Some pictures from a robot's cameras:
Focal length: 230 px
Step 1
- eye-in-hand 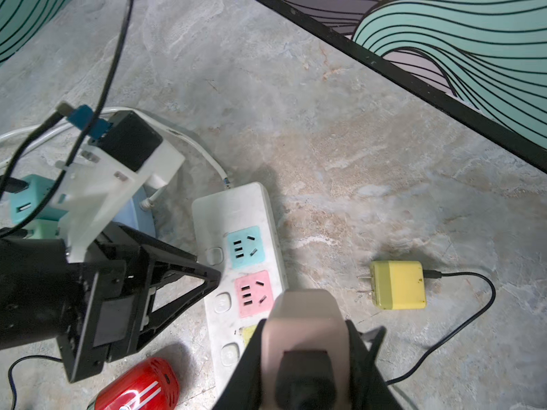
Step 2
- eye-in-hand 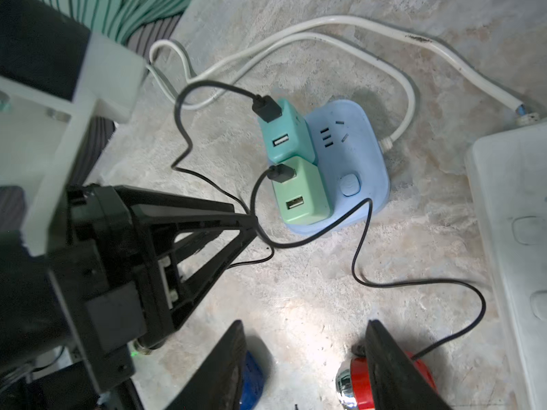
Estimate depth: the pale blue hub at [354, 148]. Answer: The camera is 0.179 metres from the pale blue hub at [354, 148].
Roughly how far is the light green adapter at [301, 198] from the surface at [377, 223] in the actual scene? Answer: roughly 0.084 metres
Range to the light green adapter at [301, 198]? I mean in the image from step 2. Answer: It's about 0.151 metres away.
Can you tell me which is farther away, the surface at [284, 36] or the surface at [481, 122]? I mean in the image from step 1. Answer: That would be the surface at [284, 36].
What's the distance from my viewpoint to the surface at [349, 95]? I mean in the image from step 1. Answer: About 0.288 metres from the camera.
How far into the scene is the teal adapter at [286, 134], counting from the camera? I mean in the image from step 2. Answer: 0.158 metres, roughly.
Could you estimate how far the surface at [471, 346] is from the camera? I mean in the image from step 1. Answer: The surface at [471, 346] sits about 0.205 metres away.
